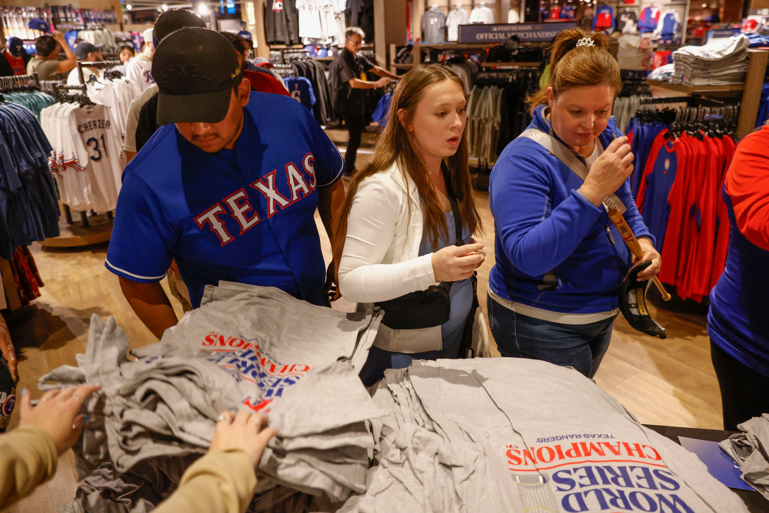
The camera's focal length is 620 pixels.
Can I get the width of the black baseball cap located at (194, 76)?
0.17 m
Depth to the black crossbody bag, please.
1.38 m
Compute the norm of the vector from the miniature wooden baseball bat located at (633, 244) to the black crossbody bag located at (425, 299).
0.57 m
